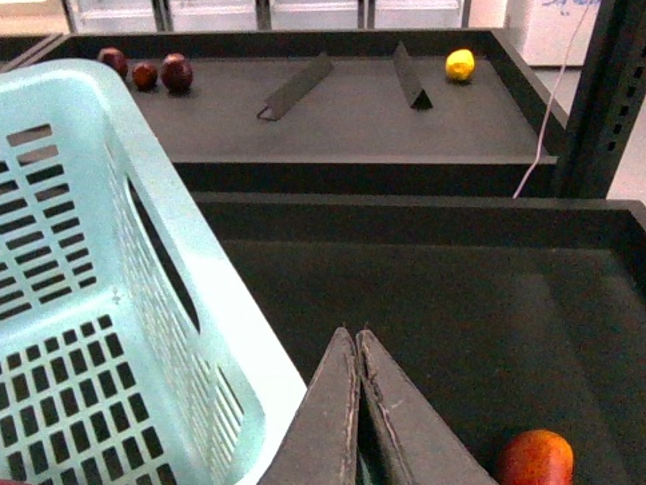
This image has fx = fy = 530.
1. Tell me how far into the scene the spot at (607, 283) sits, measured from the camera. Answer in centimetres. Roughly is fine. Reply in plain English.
In this image, the depth of the spot at (607, 283) is roughly 71 cm.
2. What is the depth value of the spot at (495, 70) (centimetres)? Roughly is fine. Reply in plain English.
From the lens, the spot at (495, 70) is about 131 cm away.
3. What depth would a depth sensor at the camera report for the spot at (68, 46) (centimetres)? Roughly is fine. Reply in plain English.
The image puts the spot at (68, 46) at a depth of 141 cm.
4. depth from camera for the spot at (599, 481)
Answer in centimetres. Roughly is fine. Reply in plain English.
The range from the camera to the spot at (599, 481) is 49 cm.
